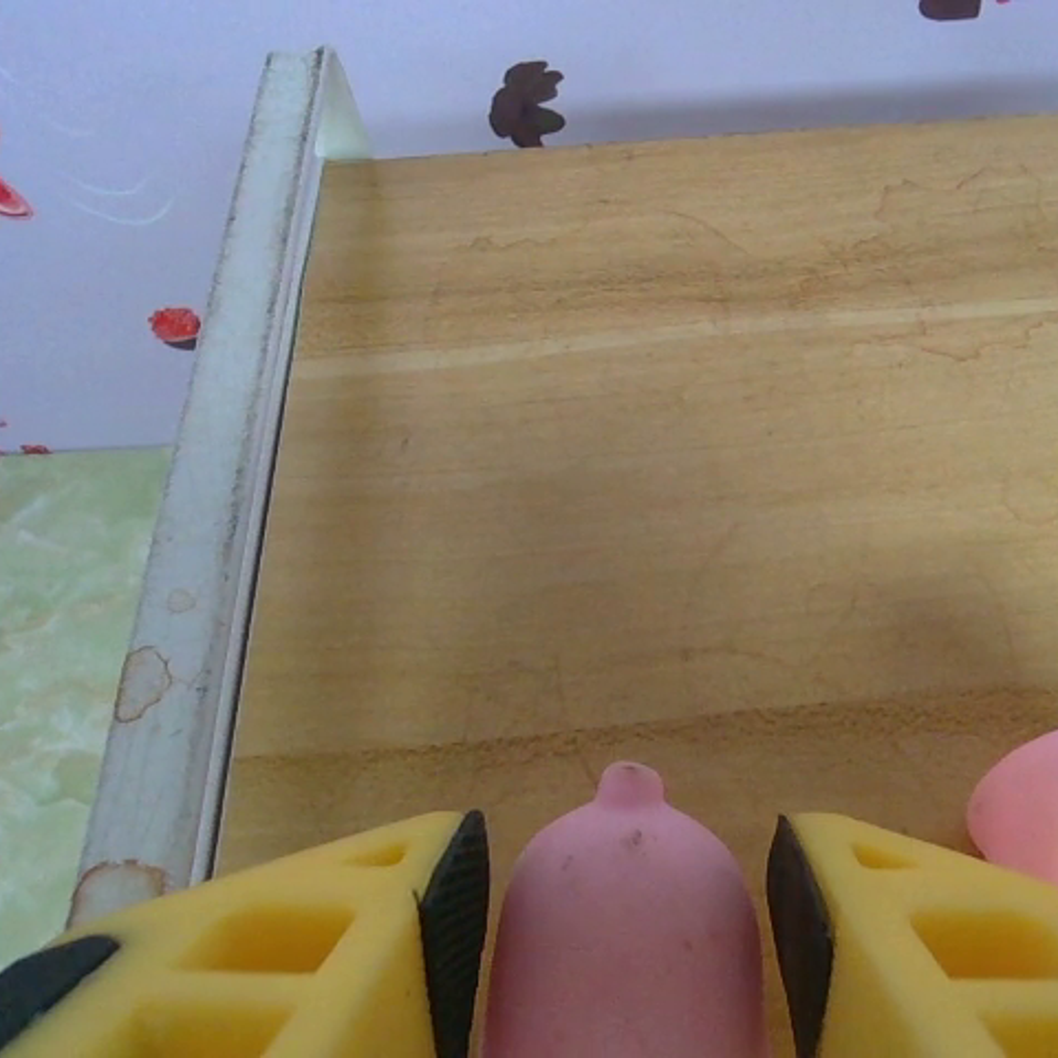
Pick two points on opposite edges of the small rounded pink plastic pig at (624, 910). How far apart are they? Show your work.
Actual size ≈ 2.7 cm
Endpoints: (503, 910), (754, 910)
Size in the image = 754 - 503 = 251 px
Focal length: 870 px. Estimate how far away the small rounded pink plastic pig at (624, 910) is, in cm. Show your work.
Distance from the camera = focal length · actual size / size in the image = 870 · 2.7 / 251 = 9.4 cm
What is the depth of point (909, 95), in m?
0.372
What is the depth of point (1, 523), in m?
0.531
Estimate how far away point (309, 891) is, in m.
0.071
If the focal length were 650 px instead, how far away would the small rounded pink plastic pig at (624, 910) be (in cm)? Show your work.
Distance from the camera = focal length · actual size / size in the image = 650 · 2.7 / 251 = 7.0 cm
